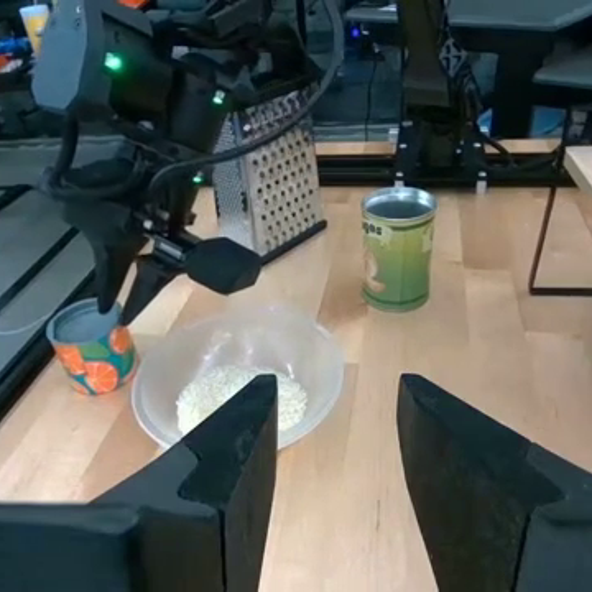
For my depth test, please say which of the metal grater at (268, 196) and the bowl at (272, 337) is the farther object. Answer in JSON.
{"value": "metal grater"}
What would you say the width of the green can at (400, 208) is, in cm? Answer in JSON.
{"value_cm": 6.0}
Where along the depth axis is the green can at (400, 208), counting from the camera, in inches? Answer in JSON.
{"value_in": 19.4}
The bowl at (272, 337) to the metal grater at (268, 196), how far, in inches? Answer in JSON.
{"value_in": 7.5}
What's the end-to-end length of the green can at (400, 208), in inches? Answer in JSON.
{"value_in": 4.5}
